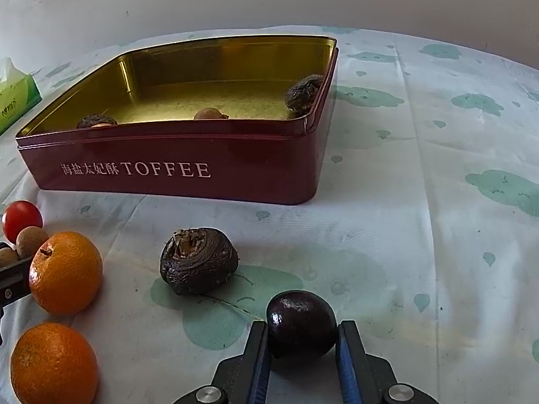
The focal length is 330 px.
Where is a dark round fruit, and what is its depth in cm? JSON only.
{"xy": [302, 323], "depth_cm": 11.1}
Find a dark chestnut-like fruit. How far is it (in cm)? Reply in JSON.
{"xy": [198, 258], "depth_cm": 13.3}
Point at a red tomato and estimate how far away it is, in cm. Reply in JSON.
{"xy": [21, 215], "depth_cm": 15.0}
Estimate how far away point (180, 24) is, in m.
0.571
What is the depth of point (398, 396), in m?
0.075
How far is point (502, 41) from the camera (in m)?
0.461
